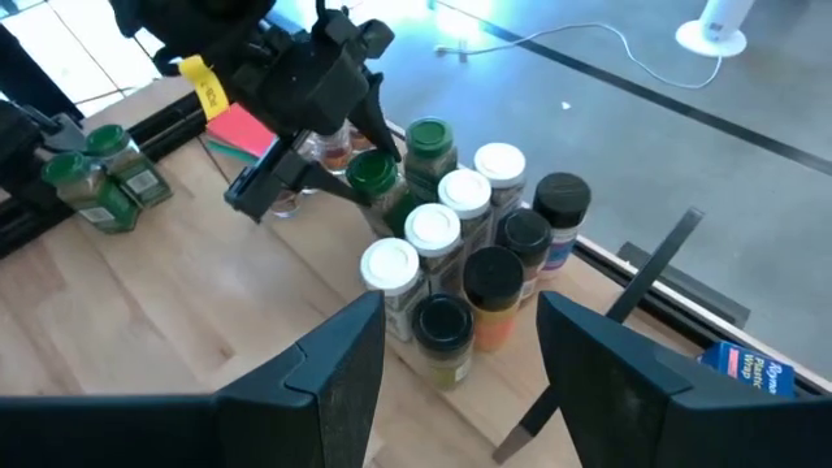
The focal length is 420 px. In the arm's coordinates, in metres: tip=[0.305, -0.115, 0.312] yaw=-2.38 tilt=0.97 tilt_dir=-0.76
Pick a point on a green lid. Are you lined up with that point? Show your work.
Green lid: pixel (429, 130)
Where the gripper would land if lowered straight down: (461, 465)
Error right in the image ≈ -0.018 m
Error up in the image ≈ 0.261 m
Image right, in the arm's axes = (cos(yaw), sin(yaw)) = (cos(-2.38), sin(-2.38)) = (-0.724, -0.690)
Image up, in the arm's axes = (-sin(yaw), cos(yaw)) = (0.690, -0.724)
Move = error right × image right + error up × image up = -0.018 × (-0.724, -0.690) + 0.261 × (0.690, -0.724) = (0.193, -0.177) m
New position = tip + move = (0.305, -0.115) + (0.193, -0.177) = (0.498, -0.292) m
Length of the move = √(0.193² + (-0.177)²) = 0.262 m
Lined up (within 0.02 m)? 0.262 ≥ 0.02, so no
